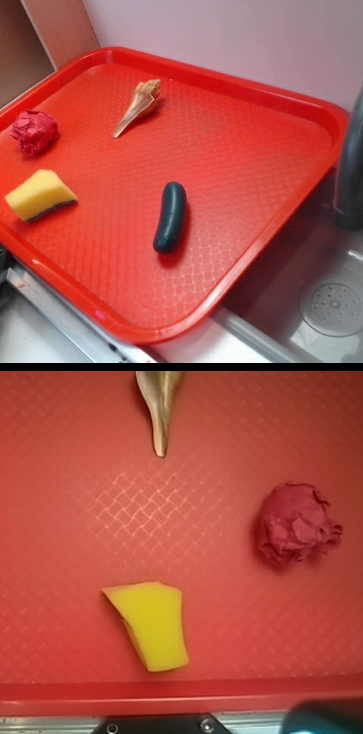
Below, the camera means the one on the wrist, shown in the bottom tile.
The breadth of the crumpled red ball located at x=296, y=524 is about 0.048 m.
